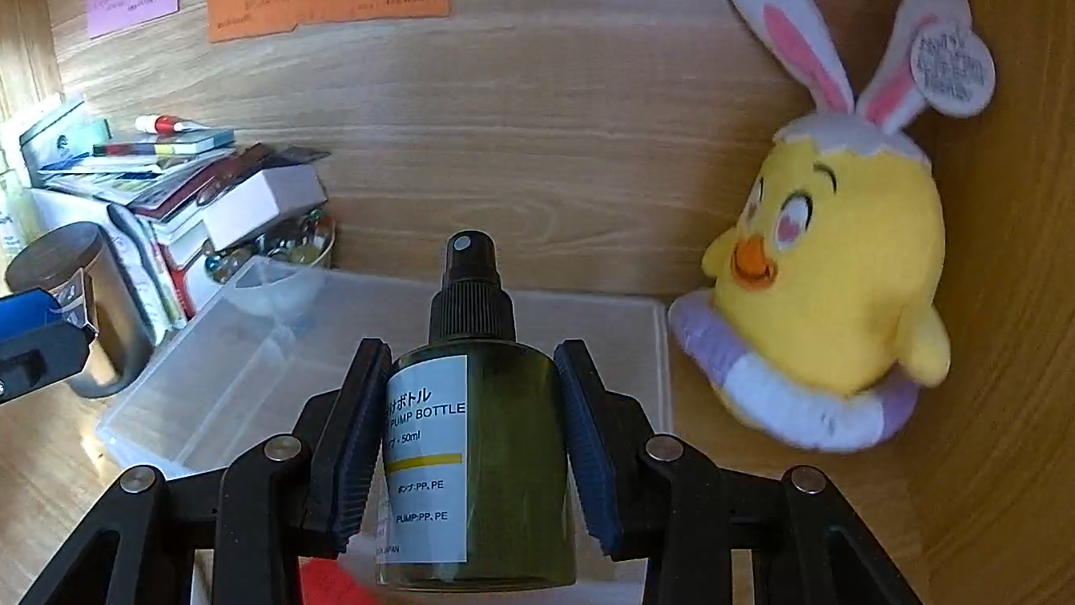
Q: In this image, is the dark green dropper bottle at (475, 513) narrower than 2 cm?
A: no
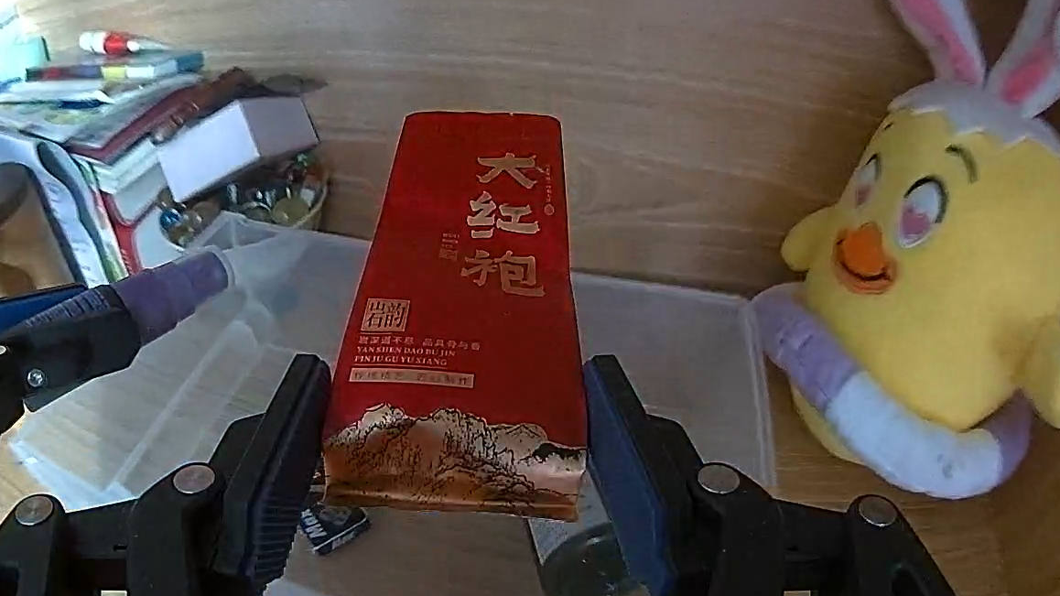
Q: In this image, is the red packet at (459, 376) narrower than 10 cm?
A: yes
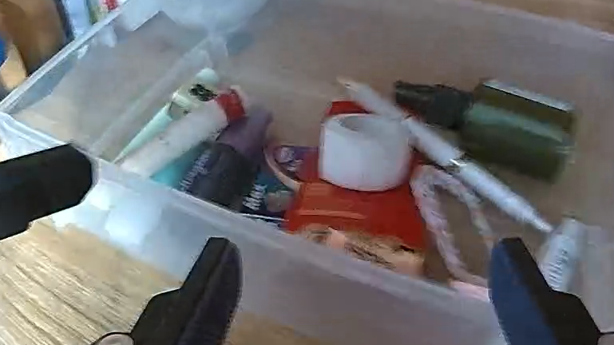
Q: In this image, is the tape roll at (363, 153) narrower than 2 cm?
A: no
